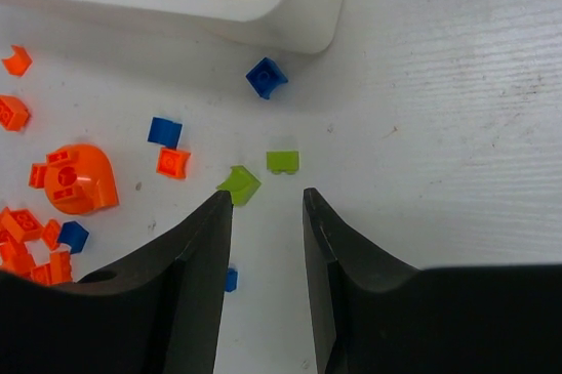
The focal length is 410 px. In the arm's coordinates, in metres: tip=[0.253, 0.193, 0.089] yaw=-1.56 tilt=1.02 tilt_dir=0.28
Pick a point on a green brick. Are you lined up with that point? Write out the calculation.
Green brick: at (282, 162)
Going straight down, the gripper lands at: (323, 192)
Gap right in the picture ~ -0.021 m
Gap up in the picture ~ 0.016 m
Picture right, in the arm's axes = (cos(yaw), sin(yaw)) = (cos(-1.56), sin(-1.56)) = (0.011, -1.000)
Picture up, in the arm's axes = (-sin(yaw), cos(yaw)) = (1.000, 0.011)
Move = gap right * picture right + gap up * picture up = -0.021 * (0.011, -1.000) + 0.016 * (1.000, 0.011) = (0.016, 0.021) m
Target = tip + move = (0.253, 0.193) + (0.016, 0.021) = (0.269, 0.214) m
Distance to move = sqrt(0.016**2 + 0.021**2) = 0.026 m
Lined up (within 0.02 m)? 0.026 >= 0.02, so no
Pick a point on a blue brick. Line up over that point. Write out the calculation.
Blue brick: at (266, 76)
Going straight down, the gripper lands at: (323, 192)
Gap right in the picture ~ -0.028 m
Gap up in the picture ~ 0.062 m
Picture right, in the arm's axes = (cos(yaw), sin(yaw)) = (cos(-1.56), sin(-1.56)) = (0.011, -1.000)
Picture up, in the arm's axes = (-sin(yaw), cos(yaw)) = (1.000, 0.011)
Move = gap right * picture right + gap up * picture up = -0.028 * (0.011, -1.000) + 0.062 * (1.000, 0.011) = (0.062, 0.029) m
Target = tip + move = (0.253, 0.193) + (0.062, 0.029) = (0.315, 0.222) m
Distance to move = sqrt(0.062**2 + 0.029**2) = 0.068 m
Lined up before moving (within 0.02 m)? 0.068 >= 0.02, so no
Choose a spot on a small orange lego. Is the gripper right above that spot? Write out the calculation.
Small orange lego: at (172, 160)
Going straight down, the gripper lands at: (323, 192)
Gap right in the picture ~ -0.089 m
Gap up in the picture ~ 0.019 m
Picture right, in the arm's axes = (cos(yaw), sin(yaw)) = (cos(-1.56), sin(-1.56)) = (0.011, -1.000)
Picture up, in the arm's axes = (-sin(yaw), cos(yaw)) = (1.000, 0.011)
Move = gap right * picture right + gap up * picture up = -0.089 * (0.011, -1.000) + 0.019 * (1.000, 0.011) = (0.018, 0.089) m
Target = tip + move = (0.253, 0.193) + (0.018, 0.089) = (0.271, 0.282) m
Distance to move = sqrt(0.018**2 + 0.089**2) = 0.091 m
Lined up (within 0.02 m)? 0.091 >= 0.02, so no
